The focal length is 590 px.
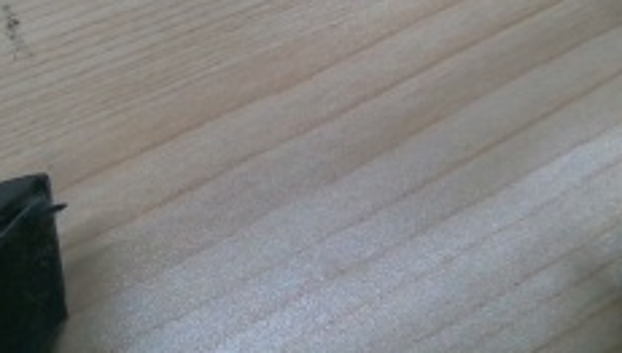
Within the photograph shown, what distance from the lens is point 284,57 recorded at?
0.117m

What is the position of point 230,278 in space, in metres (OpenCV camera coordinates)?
(-0.014, 0.017, 0.098)

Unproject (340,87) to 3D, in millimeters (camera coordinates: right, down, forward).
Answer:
(6, -17, 115)

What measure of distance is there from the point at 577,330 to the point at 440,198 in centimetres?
3.0

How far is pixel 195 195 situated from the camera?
0.104m

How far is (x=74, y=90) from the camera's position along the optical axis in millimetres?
112

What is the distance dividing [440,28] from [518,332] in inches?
2.43

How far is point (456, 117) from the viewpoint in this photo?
0.113m

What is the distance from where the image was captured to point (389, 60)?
0.118m

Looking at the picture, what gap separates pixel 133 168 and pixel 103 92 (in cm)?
1.8

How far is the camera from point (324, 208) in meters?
0.104

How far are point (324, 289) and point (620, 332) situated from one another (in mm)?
48

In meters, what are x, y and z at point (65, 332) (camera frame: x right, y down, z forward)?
(-0.040, 0.025, 0.093)

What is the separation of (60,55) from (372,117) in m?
0.064

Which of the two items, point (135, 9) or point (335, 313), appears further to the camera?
point (135, 9)

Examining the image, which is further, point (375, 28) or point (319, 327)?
point (375, 28)

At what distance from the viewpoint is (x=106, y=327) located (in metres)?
0.094

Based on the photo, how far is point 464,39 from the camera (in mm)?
121

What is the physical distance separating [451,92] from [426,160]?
0.016 meters

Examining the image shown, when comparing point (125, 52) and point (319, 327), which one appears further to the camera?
point (125, 52)

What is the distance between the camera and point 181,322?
9.4 centimetres
